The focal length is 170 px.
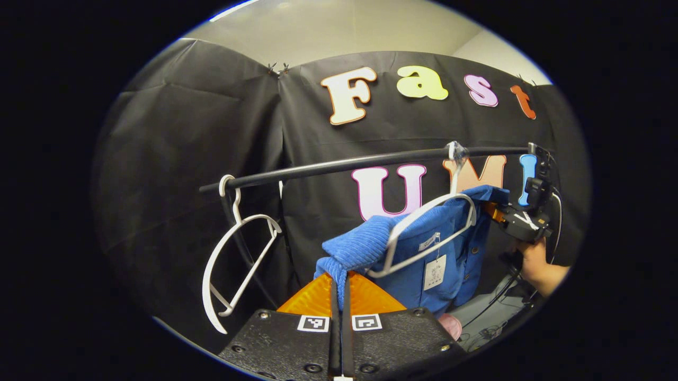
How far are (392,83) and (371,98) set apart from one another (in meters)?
0.146

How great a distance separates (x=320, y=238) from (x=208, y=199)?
561 mm

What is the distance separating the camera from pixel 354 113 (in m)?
0.718

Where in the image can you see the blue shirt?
(450, 253)

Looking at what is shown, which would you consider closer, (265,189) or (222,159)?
(222,159)

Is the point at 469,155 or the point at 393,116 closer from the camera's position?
the point at 469,155

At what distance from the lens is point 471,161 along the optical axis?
0.556m

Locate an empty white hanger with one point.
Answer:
(233,253)

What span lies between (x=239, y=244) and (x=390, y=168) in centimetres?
66.5

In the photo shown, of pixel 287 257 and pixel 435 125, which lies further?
pixel 287 257

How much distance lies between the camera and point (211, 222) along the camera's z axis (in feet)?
1.293

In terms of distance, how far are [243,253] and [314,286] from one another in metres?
0.206

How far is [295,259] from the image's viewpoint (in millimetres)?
816

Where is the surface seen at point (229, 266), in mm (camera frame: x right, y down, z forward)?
(-387, 292, 449)

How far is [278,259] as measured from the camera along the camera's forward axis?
733 millimetres

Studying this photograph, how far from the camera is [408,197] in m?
0.715

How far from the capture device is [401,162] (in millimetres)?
219

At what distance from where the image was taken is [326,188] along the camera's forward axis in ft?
2.561

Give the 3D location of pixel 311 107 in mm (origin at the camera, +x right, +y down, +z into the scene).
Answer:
(-142, -500, 755)

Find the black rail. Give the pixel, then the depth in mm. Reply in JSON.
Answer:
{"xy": [344, 165], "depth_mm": 222}
